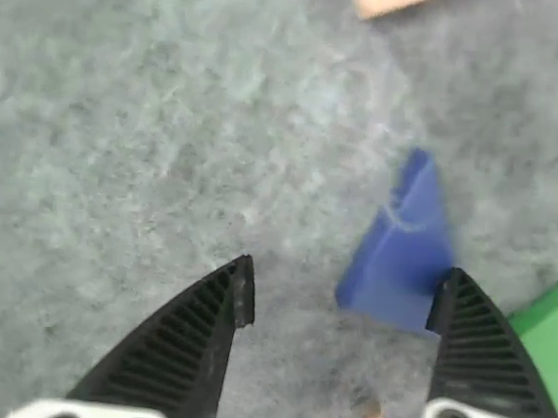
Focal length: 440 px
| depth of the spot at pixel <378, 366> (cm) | 14.7 |
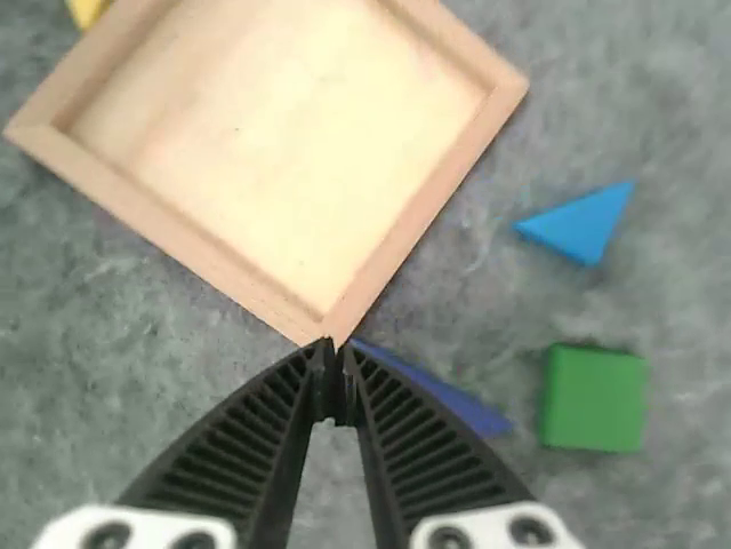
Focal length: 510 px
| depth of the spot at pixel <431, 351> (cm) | 18.4 |
